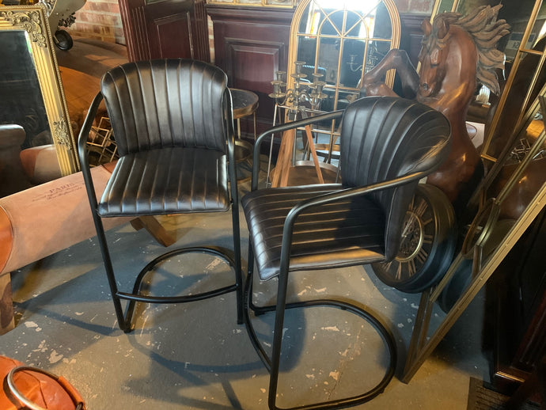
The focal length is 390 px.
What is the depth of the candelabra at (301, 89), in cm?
198.3
